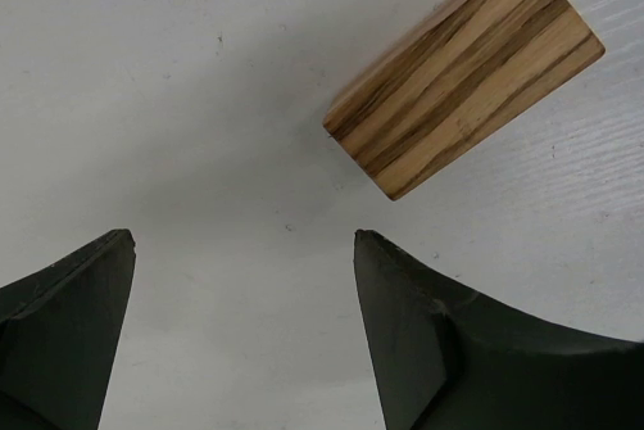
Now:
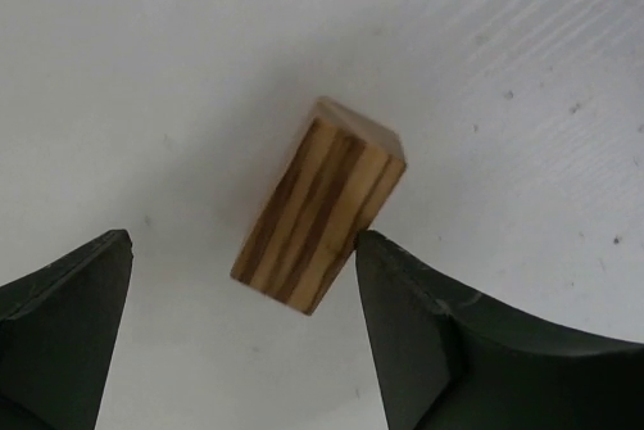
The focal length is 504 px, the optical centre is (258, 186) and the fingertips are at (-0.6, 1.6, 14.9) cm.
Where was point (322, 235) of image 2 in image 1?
[460, 106]
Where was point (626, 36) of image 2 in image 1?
out of view
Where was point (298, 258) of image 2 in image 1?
[417, 125]
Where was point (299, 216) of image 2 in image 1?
[443, 73]
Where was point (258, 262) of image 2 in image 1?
[366, 116]
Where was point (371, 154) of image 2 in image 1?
[570, 22]
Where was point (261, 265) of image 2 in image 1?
[368, 120]
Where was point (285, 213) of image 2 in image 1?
[426, 66]
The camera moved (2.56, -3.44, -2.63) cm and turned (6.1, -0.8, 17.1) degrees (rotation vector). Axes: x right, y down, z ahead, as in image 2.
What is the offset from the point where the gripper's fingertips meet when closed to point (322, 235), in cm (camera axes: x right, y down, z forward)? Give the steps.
In image 1: (460, 106)
Lens distortion: small
With the camera's turn undone = (460, 106) rotated by (-6.1, 0.8, -17.1) degrees = (440, 103)
Disparity in y = 103 - 235 = -132 px
Pixels from centre = 103 - 186 = -83 px
Depth = (focal length · move down - pixels from centre · move ahead) / disparity = (504 · (-3.44) - (-83) · (-2.63)) / (-132) = (-1733.76 - 218.29) / (-132) = -1952.05 / (-132) = 14.8 cm
Right of the camera = (x - centre x) · depth / focal length = (322 - 258) · 14.8 / 504 = 1.9 cm
Down from the camera = (y - centre y) · depth / focal length = (235 - 186) · 14.8 / 504 = 1.4 cm
From the fingertips = (right, down, depth) - fingertips = (1.9, 1.4, 14.8) - (-0.6, 1.6, 14.9) = (2.5, -0.2, -0.1) cm
Is that point where the fingertips would close? maybe
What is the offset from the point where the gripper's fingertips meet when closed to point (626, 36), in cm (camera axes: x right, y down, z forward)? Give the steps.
In image 1: out of view, so can't triangulate
Estimated depth ≈ 14.1 cm
Right of the camera = (x - centre x) · depth / focal length = (626 - 258) · 14.1 / 504 = 10.3 cm
Down from the camera = (y - centre y) · depth / focal length = (36 - 186) · 14.1 / 504 = -4.2 cm
From the fingertips = (right, down, depth) - fingertips = (10.3, -4.2, 14.1) - (-0.6, 1.6, 14.9) = (10.9, -5.8, -0.8) cm
Is that point where the fingertips would close? no
